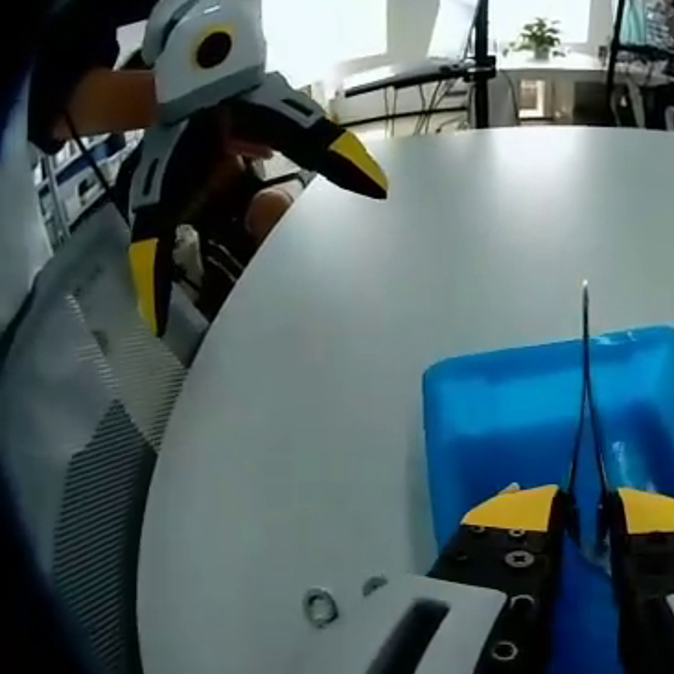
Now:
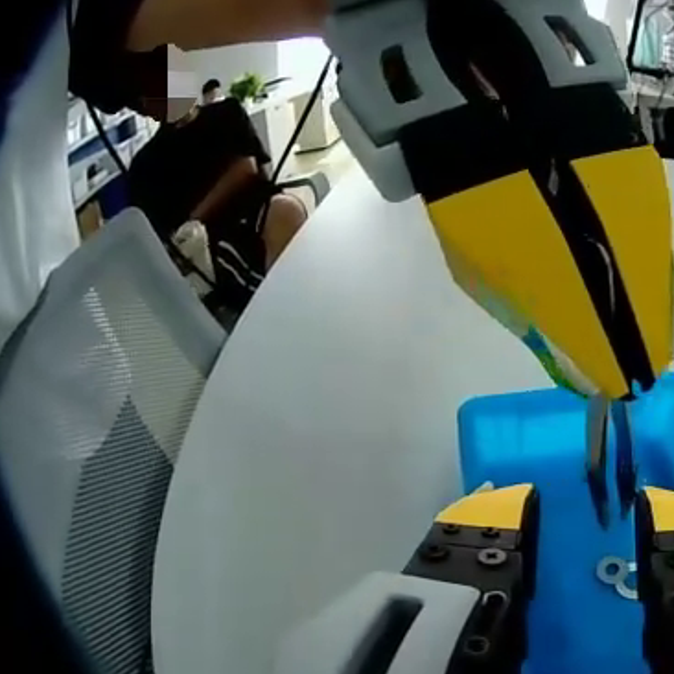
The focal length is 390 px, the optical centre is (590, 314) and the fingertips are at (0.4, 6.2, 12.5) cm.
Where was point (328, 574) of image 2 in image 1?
[304, 549]
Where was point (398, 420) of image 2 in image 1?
[376, 390]
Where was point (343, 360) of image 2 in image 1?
[321, 332]
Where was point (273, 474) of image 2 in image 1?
[253, 449]
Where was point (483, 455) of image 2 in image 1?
[451, 417]
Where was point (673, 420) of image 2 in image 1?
[663, 377]
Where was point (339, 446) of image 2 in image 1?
[315, 416]
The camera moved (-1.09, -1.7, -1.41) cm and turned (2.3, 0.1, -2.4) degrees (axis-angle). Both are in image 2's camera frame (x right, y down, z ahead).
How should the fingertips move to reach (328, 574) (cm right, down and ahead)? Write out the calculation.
Same point in image 1: (304, 549)
Lens distortion: too large to triangulate
Estimated depth ≈ 12.7 cm
Right of the camera ≈ -13.0 cm
Down from the camera ≈ 12.9 cm
Offset = (right, down, depth) - fingertips = (-13.0, 12.9, 12.7) - (0.4, 6.2, 12.5) = (-13.4, 6.7, 0.2) cm
Would the fingertips close on that exact spot? no
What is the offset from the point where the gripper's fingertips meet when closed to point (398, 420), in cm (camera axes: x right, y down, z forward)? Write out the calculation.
Same point in image 1: (376, 390)
Lens distortion: too large to triangulate
Estimated depth ≈ 21.1 cm
Right of the camera ≈ -11.7 cm
Down from the camera ≈ 6.5 cm
Offset = (right, down, depth) - fingertips = (-11.7, 6.5, 21.1) - (0.4, 6.2, 12.5) = (-12.1, 0.3, 8.6) cm
Would the fingertips close on that exact spot? no
